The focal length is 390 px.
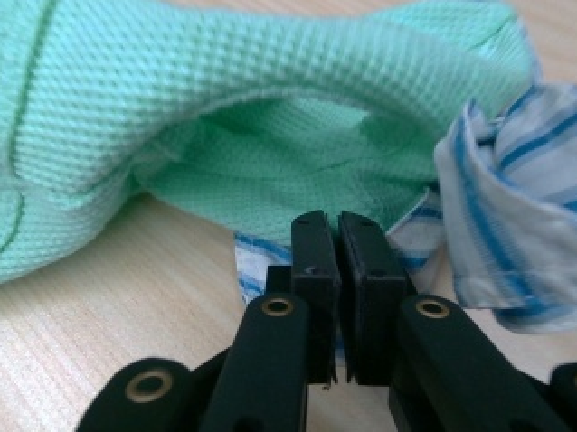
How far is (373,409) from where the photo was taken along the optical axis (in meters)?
0.101

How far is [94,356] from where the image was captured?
0.111 m

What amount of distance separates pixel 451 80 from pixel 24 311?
5.12 inches

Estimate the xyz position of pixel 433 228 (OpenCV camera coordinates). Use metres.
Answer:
(0.037, 0.003, 0.099)

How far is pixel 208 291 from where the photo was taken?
0.389 ft

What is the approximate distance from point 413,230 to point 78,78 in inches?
3.26

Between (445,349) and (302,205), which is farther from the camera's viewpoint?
(302,205)

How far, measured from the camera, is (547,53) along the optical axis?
0.161m

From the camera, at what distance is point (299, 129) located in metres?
0.108

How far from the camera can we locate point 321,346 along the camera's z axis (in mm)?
74

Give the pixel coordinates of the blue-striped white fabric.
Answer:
(543, 206)

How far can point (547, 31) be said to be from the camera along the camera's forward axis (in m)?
0.166

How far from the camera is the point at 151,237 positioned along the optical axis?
12.8cm

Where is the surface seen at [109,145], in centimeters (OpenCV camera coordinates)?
(-3.9, -1.5, 8.5)

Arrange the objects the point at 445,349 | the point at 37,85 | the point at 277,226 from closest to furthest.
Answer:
the point at 445,349 < the point at 37,85 < the point at 277,226

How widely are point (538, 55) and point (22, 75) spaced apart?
0.181 metres

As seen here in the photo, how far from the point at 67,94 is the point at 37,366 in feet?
0.255
